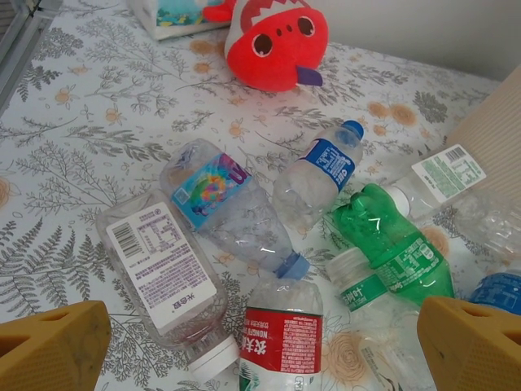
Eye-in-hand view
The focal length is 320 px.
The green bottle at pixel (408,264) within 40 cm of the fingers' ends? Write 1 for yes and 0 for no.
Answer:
1
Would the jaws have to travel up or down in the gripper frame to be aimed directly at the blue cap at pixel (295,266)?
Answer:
In gripper coordinates, the vertical direction toward the blue cap at pixel (295,266) is down.
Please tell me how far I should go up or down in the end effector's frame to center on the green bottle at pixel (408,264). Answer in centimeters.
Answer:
In gripper coordinates, the vertical correction needed to align with the green bottle at pixel (408,264) is 10.9 cm down.
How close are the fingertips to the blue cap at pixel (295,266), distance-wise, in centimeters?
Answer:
Around 20.1 cm to the blue cap at pixel (295,266).
